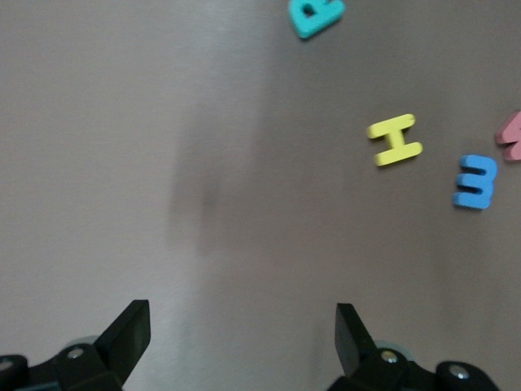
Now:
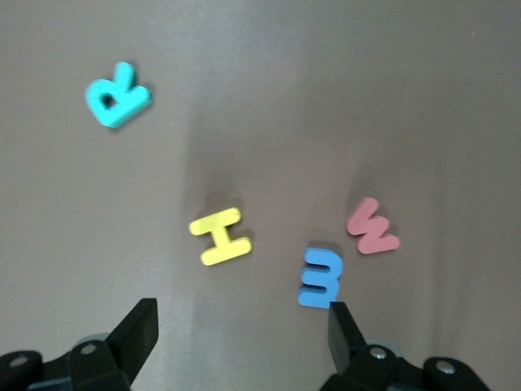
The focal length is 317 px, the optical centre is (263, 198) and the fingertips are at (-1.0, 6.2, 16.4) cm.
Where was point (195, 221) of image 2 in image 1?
[376, 123]
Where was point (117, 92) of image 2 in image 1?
[317, 3]
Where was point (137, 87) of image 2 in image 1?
[334, 1]
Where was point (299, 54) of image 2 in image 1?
out of view
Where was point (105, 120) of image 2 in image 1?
[304, 28]
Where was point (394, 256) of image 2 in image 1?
out of view
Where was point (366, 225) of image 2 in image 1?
[518, 134]
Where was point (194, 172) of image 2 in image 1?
[373, 81]
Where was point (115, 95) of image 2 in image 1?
[314, 6]
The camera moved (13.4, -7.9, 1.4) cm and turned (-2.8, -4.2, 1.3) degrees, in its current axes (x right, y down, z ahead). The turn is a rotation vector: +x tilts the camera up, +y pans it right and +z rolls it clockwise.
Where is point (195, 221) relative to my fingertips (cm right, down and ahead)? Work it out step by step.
Same point in image 1: (376, 123)
Lens distortion: small
Without the rotation = (376, 123) rotated by (2.8, 4.2, -1.3) degrees = (403, 101)
Parallax in x = 403 - 195 = 208 px
Pixels from centre = 403 - 263 = 140 px
Depth = (focal length * move right - pixels from centre * move ahead) / parallax = (317 * 13.4 - 140 * 1.4) / 208 = (4247.8 - 196) / 208 = 4051.8 / 208 = 19.5 cm
Right of the camera = (x - centre x) * depth / focal length = (195 - 263) * 19.5 / 317 = -4.2 cm
Down from the camera = (y - centre y) * depth / focal length = (221 - 198) * 19.5 / 317 = 1.4 cm
Offset = (right, down, depth) - fingertips = (-4.2, 1.4, 19.5) - (-1.0, 6.2, 16.4) = (-3.2, -4.8, 3.1) cm
Would closing now pinch that exact spot? no
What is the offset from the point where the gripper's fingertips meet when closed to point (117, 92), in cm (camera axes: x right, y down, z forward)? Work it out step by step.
Same point in image 1: (317, 3)
Lens distortion: small
Without the rotation = (317, 3) rotated by (2.8, 4.2, -1.3) degrees = (339, -24)
Parallax in x = 339 - 117 = 222 px
Pixels from centre = 339 - 263 = 76 px
Depth = (focal length * move right - pixels from centre * move ahead) / parallax = (317 * 13.4 - 76 * 1.4) / 222 = (4247.8 - 106.4) / 222 = 4141.4 / 222 = 18.7 cm
Right of the camera = (x - centre x) * depth / focal length = (117 - 263) * 18.7 / 317 = -8.6 cm
Down from the camera = (y - centre y) * depth / focal length = (92 - 198) * 18.7 / 317 = -6.3 cm
Offset = (right, down, depth) - fingertips = (-8.6, -6.3, 18.7) - (-1.0, 6.2, 16.4) = (-7.6, -12.5, 2.3) cm
Would closing now pinch that exact spot? no
